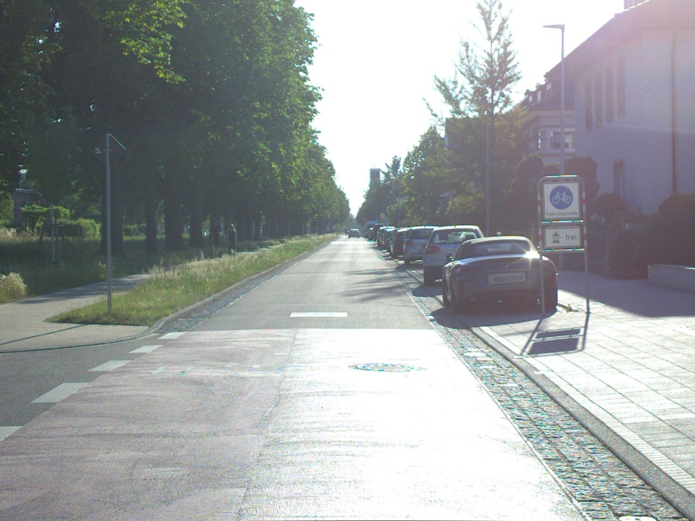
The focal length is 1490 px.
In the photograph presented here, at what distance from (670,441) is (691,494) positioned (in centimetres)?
187

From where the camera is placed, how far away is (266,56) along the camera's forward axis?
55877 mm

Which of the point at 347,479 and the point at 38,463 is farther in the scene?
the point at 38,463

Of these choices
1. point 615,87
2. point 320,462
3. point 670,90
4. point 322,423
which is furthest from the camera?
point 615,87

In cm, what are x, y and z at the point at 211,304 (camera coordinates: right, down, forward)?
(-270, 87, 2949)

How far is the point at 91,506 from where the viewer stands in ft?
27.5

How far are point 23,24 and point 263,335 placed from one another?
17728 mm

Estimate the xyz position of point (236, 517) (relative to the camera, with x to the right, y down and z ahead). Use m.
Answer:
(-0.59, 1.36, 7.93)

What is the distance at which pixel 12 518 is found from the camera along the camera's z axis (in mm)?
8151

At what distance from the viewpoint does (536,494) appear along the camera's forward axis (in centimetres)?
851

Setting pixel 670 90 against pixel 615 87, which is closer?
pixel 670 90

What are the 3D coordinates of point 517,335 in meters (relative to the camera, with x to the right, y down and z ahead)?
(2.41, 1.06, 21.03)

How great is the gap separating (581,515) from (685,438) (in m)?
2.77

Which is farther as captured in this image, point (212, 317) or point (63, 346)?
point (212, 317)

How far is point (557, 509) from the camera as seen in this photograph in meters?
8.19

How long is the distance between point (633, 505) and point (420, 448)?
2.31m

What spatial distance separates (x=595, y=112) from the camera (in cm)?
6026

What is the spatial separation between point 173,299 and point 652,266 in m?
12.2

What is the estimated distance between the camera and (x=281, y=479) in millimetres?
8981

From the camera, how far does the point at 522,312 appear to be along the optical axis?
85.9 feet

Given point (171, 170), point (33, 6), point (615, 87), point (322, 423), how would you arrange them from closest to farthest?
point (322, 423) → point (33, 6) → point (615, 87) → point (171, 170)

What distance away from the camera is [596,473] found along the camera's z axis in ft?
31.0

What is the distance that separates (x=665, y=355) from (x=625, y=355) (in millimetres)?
519
